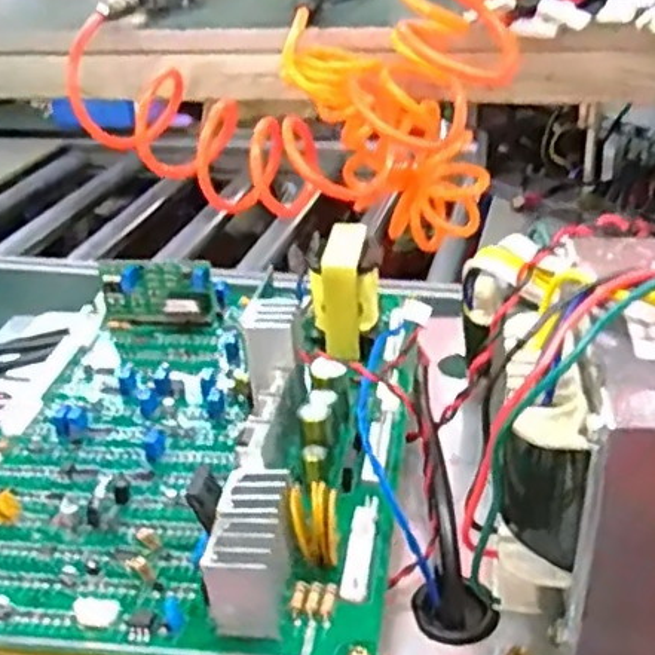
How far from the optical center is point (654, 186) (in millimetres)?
1259

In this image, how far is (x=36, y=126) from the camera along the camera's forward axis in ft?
6.474

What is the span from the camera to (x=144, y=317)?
433mm

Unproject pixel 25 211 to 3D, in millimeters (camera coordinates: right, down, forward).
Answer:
(-580, -221, 1619)

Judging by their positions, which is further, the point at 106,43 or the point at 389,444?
the point at 106,43

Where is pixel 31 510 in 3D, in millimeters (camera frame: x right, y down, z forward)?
(-112, 69, 311)

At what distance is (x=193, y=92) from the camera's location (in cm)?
74.7

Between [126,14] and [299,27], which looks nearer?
[299,27]

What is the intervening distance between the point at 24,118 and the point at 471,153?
3.641 feet

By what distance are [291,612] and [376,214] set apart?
492 millimetres

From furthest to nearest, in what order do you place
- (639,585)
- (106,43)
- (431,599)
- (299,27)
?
(106,43), (299,27), (431,599), (639,585)

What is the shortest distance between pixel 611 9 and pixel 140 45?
0.385m

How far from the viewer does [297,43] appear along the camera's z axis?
2.141ft

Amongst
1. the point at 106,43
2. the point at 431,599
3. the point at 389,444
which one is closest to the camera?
the point at 431,599

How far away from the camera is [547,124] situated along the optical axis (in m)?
1.428

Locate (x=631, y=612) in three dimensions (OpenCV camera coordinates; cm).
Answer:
(9.0, 8.4, 24.0)

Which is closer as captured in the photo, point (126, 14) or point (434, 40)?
point (434, 40)

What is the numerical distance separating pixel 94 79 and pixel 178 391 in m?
0.462

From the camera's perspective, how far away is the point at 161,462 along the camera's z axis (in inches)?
12.97

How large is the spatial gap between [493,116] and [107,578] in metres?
1.295

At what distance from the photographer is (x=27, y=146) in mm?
1924

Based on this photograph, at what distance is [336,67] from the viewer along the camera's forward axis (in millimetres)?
625

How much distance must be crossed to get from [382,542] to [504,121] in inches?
49.80
